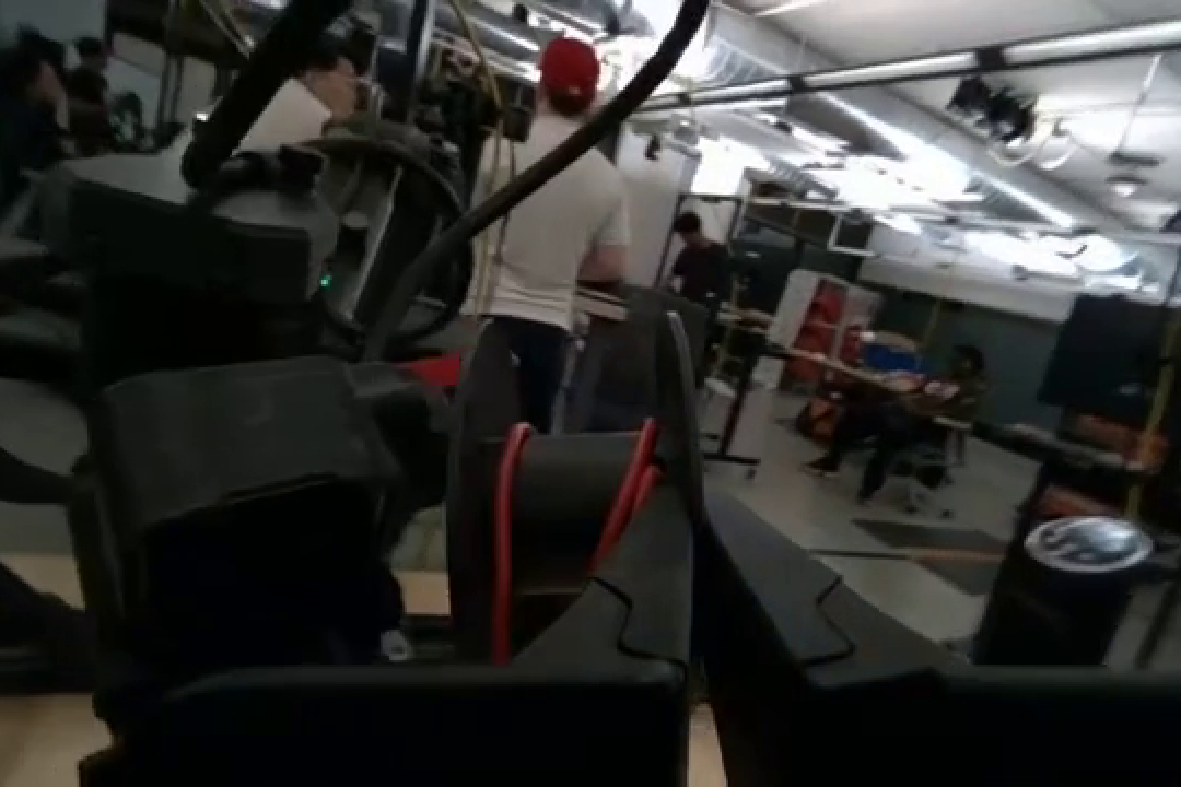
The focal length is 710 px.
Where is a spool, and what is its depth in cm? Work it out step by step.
Position in the image: (569, 482)
Edge pixels: (446, 496), (701, 481)
Apparent size = √((701 − 446)² + (496 − 481)²) = 255 px
Physical size ≈ 4.0 cm
Distance = focal length × physical size / apparent size = 710 × 4.0 / 255 = 11.1 cm
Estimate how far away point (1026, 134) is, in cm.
451.4
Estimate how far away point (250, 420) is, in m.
0.140
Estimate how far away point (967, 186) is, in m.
5.130
